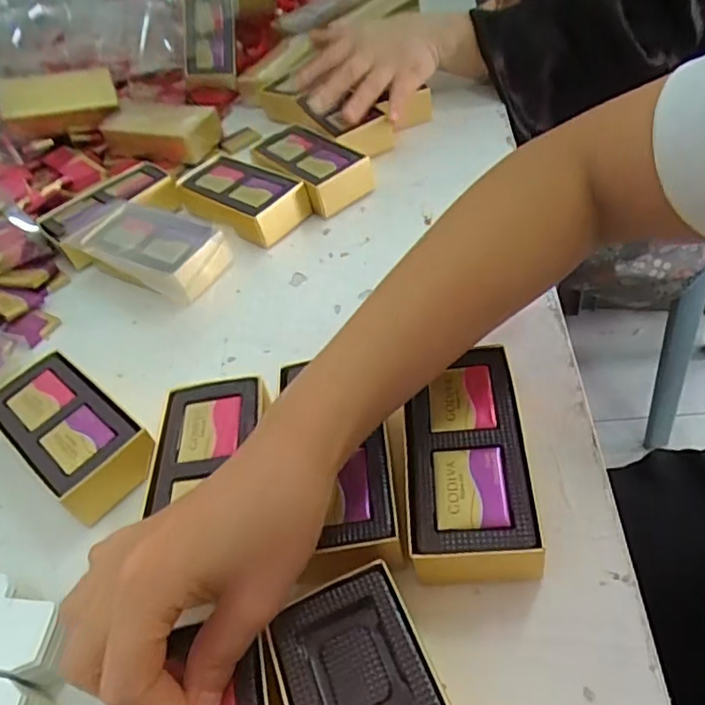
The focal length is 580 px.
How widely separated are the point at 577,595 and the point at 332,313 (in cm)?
23.1

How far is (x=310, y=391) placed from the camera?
0.249 m

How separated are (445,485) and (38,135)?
624 mm

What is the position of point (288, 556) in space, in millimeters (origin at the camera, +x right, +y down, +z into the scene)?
(-23, 73, 208)

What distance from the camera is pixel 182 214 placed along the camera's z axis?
0.541 meters

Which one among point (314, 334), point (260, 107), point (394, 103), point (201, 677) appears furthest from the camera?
point (260, 107)

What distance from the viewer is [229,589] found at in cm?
20.5

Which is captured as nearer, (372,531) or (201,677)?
(201,677)

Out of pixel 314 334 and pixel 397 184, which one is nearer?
pixel 314 334

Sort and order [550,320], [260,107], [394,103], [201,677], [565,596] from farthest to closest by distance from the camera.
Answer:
[260,107] > [394,103] > [550,320] > [565,596] > [201,677]

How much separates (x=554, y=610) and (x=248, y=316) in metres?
0.270

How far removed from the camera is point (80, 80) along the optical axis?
64.2 centimetres

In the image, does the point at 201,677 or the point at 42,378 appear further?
the point at 42,378

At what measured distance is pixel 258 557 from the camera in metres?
0.204

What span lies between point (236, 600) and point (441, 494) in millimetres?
100

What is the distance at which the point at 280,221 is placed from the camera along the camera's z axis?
46.0cm

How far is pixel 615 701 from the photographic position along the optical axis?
0.222 meters

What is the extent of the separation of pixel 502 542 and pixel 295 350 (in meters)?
0.198

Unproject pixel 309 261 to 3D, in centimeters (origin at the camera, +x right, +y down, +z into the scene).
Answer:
(-3.3, -7.0, 44.9)

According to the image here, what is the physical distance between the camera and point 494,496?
255 mm

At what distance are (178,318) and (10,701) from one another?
256mm

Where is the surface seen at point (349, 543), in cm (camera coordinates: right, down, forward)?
(-0.1, 8.3, 25.2)

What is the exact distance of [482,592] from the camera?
0.258 metres
